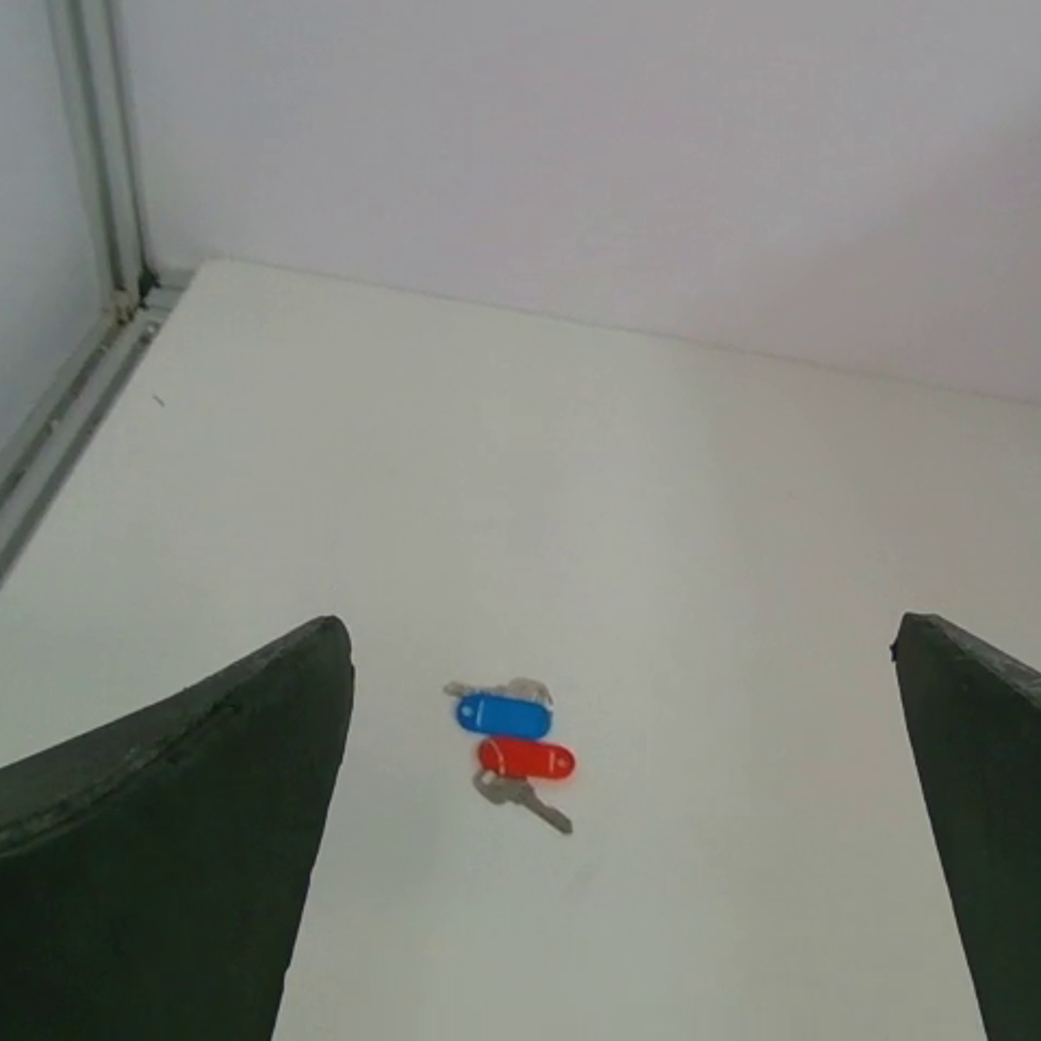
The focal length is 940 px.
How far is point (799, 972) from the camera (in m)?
0.419
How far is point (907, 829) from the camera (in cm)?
48.6
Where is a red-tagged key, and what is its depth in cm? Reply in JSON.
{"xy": [517, 757], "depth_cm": 46.0}
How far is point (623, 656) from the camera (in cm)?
52.5
